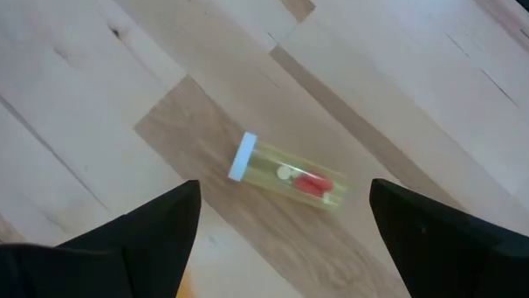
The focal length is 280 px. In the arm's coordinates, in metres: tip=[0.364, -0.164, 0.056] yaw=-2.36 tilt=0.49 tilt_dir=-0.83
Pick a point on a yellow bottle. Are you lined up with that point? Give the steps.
Yellow bottle: pixel (270, 168)
Where the gripper would land: (278, 189)
Gap right in the picture ≈ -0.004 m
Gap up in the picture ≈ 0.013 m
Picture right, in the arm's axes = (cos(yaw), sin(yaw)) = (cos(-2.36), sin(-2.36)) = (-0.710, -0.704)
Picture up, in the arm's axes = (-sin(yaw), cos(yaw)) = (0.704, -0.710)
Move = gap right × picture right + gap up × picture up = -0.004 × (-0.710, -0.704) + 0.013 × (0.704, -0.710) = (0.012, -0.006) m
Goal = tip + move = (0.364, -0.164) + (0.012, -0.006) = (0.376, -0.170) m
Length of the move = √(0.012² + (-0.006)²) = 0.013 m
Lined up (within 0.02 m)? 0.013 < 0.02, so yes
